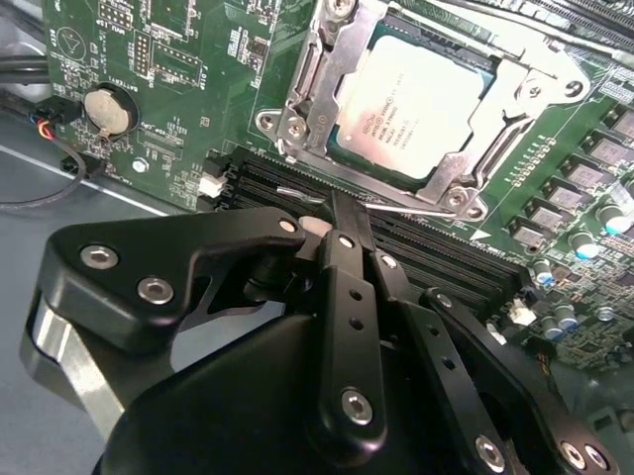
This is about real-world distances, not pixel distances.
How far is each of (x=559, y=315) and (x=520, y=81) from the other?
0.385 feet

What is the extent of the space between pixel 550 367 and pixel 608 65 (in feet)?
0.466

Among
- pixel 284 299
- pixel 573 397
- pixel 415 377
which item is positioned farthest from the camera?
pixel 573 397

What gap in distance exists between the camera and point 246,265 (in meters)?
0.106

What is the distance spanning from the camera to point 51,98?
170 millimetres

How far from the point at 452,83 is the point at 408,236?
0.071m

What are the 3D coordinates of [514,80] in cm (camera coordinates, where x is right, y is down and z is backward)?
(6.5, -5.1, -12.7)

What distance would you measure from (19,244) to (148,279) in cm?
12.4

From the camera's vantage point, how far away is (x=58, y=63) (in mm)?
165

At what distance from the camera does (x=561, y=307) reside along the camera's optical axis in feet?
0.614

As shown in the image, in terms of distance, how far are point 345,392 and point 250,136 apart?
128mm

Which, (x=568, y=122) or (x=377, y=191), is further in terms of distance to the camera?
(x=377, y=191)

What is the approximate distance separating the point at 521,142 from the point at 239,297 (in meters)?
0.117

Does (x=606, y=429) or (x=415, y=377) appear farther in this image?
(x=606, y=429)

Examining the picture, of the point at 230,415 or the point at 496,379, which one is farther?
the point at 496,379

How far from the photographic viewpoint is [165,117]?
6.68 inches

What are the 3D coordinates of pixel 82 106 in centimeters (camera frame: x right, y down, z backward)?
(-10.6, -5.9, -17.6)

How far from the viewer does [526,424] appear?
3.36 inches

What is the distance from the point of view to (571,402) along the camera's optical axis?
19.4cm

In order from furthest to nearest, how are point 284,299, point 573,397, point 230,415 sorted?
1. point 573,397
2. point 284,299
3. point 230,415

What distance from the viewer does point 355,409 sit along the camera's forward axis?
0.062 meters

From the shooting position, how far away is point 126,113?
0.543 feet

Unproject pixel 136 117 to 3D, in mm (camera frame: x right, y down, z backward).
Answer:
(-79, -52, -171)
